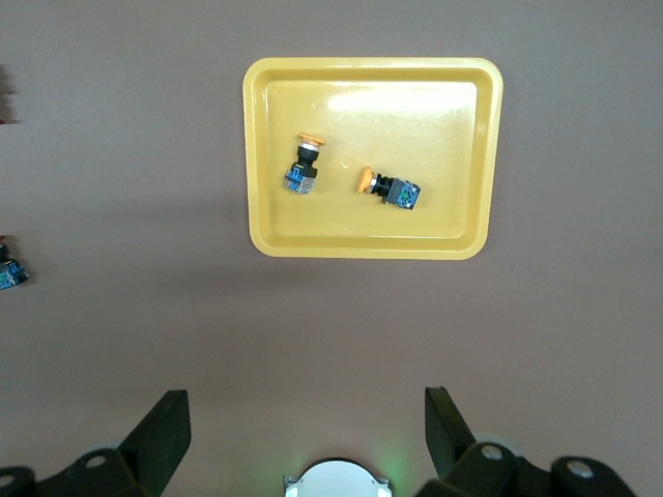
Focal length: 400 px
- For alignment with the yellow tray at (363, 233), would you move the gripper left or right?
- Going by the photo, right.
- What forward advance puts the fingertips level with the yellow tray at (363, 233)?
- Roughly 430 mm ahead of the tips.
